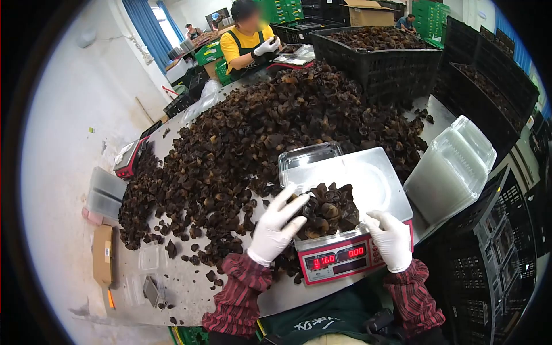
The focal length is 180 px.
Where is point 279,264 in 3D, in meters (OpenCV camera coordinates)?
(-0.034, 0.231, 0.452)

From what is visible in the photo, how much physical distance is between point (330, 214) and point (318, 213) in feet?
0.088

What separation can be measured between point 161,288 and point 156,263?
106 mm

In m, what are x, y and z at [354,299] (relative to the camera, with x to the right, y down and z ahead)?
(0.183, 0.342, 0.406)

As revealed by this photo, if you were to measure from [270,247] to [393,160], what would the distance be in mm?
472

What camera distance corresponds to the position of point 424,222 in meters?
0.436

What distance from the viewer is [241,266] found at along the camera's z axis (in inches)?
11.20

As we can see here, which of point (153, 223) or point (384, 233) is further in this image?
point (153, 223)

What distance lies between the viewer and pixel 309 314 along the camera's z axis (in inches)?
15.89

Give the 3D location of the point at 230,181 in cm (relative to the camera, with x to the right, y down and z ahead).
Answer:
(-21.8, -0.2, 60.4)

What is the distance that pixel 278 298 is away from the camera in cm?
42.8

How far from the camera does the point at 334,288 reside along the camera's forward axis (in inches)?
16.15

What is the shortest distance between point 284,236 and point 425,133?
0.699 meters

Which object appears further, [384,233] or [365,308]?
[365,308]

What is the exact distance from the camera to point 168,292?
0.465 m

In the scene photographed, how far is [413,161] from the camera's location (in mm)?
496

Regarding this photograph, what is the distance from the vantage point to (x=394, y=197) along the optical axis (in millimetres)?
382

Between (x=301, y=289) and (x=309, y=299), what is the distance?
1.56 inches

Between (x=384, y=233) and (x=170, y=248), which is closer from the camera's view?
(x=384, y=233)

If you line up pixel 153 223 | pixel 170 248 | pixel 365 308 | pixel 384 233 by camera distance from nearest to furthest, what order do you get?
pixel 384 233 → pixel 365 308 → pixel 170 248 → pixel 153 223

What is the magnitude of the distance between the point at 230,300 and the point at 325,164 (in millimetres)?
388

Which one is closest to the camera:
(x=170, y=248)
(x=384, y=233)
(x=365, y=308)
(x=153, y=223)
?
(x=384, y=233)

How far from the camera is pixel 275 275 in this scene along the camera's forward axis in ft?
1.467
